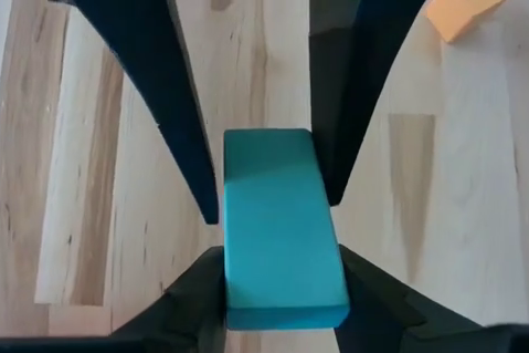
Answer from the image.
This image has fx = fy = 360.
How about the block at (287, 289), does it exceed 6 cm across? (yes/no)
no
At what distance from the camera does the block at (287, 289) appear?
The camera is 7.8 cm from the block at (287, 289).
